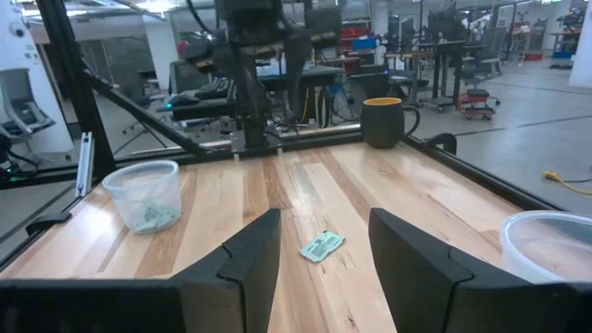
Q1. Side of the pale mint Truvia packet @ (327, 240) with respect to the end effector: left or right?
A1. right

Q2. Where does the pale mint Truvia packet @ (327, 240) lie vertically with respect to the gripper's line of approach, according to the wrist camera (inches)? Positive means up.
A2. -7.0

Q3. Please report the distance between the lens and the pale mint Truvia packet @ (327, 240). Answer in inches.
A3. 15.9

